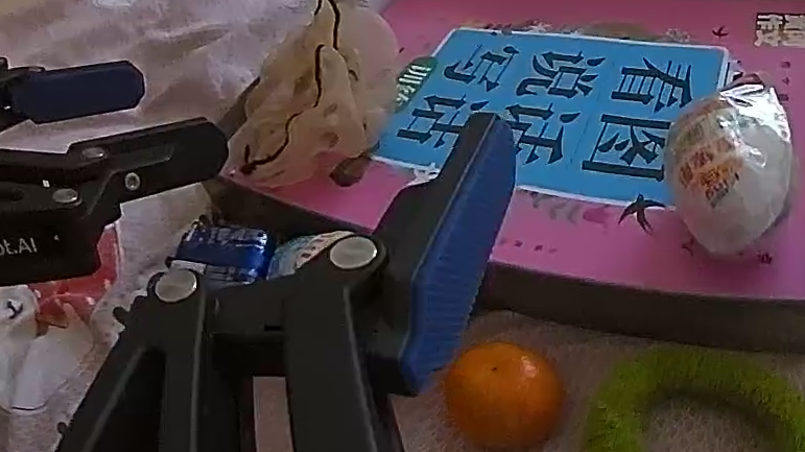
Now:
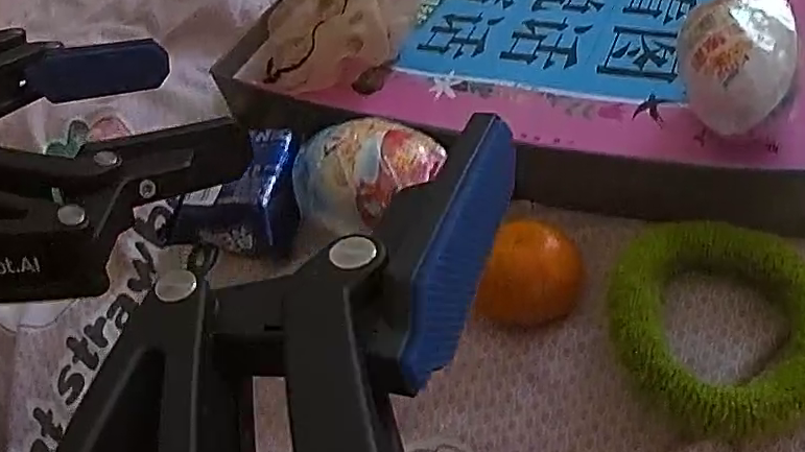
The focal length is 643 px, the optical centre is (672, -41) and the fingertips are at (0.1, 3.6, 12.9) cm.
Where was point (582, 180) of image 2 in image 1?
[561, 300]
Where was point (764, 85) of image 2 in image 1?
[756, 203]
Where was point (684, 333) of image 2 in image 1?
out of view
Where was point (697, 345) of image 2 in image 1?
out of view
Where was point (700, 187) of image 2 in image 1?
[688, 305]
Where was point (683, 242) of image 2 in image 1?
[666, 373]
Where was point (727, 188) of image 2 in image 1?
[716, 308]
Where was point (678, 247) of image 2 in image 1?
[660, 379]
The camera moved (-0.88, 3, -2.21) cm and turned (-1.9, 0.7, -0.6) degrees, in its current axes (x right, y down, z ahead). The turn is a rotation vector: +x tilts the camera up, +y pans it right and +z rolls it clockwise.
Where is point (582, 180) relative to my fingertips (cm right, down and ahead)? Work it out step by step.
Match in image 1: (561, 300)
Lens distortion: too large to triangulate
Depth by eye ~ 22.1 cm
Right of the camera ~ -3.2 cm
Down from the camera ~ 8.0 cm
Offset = (right, down, depth) - fingertips = (-3.2, 8.0, 22.1) - (0.1, 3.6, 12.9) = (-3.3, 4.4, 9.2) cm
Between the fingers? no
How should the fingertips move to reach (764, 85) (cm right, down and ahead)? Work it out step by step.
Match in image 1: (756, 203)
Lens distortion: too large to triangulate
Depth by eye ~ 22.4 cm
Right of the camera = (x - centre x) * depth / focal length = (764 - 672) * 22.4 / 643 = 3.2 cm
Down from the camera = (y - centre y) * depth / focal length = (85 - (-41)) * 22.4 / 643 = 4.4 cm
Offset = (right, down, depth) - fingertips = (3.2, 4.4, 22.4) - (0.1, 3.6, 12.9) = (3.1, 0.8, 9.5) cm
Between the fingers? no
